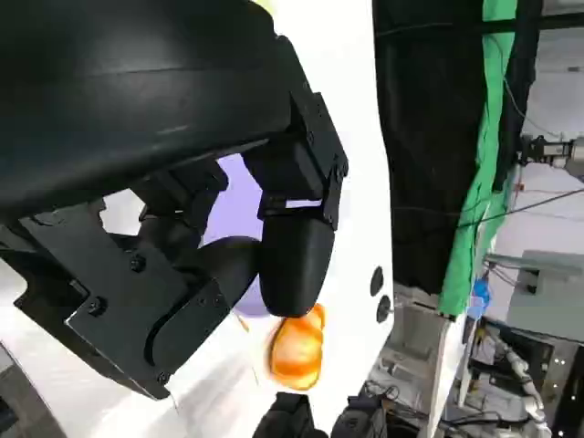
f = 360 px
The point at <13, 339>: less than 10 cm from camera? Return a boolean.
False

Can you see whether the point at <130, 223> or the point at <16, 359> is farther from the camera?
The point at <130, 223>.

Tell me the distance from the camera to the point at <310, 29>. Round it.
Around 36 cm.

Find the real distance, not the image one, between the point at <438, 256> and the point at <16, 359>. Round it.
Around 84 cm.

